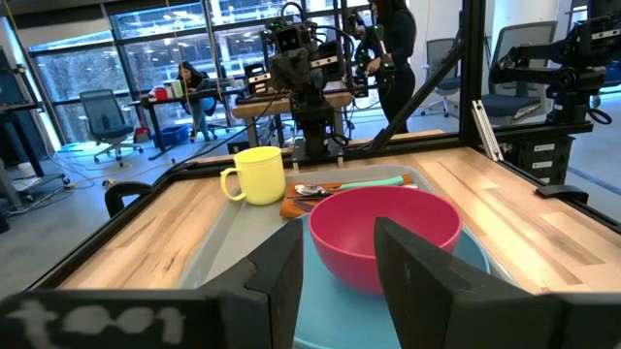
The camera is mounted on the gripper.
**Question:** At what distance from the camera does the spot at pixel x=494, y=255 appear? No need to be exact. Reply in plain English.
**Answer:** Around 371 millimeters.

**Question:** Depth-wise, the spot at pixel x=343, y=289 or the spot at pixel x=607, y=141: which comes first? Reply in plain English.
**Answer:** That's the spot at pixel x=343, y=289.

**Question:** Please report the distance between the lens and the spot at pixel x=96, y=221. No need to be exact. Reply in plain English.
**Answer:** 2746 millimeters, roughly.

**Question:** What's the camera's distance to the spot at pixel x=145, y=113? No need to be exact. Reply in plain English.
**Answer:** About 4685 millimeters from the camera.

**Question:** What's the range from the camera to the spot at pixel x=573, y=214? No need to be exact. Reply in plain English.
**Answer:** Roughly 426 millimeters.

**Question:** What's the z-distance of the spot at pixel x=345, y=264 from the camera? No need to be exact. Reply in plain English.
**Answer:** I'd say 284 millimeters.

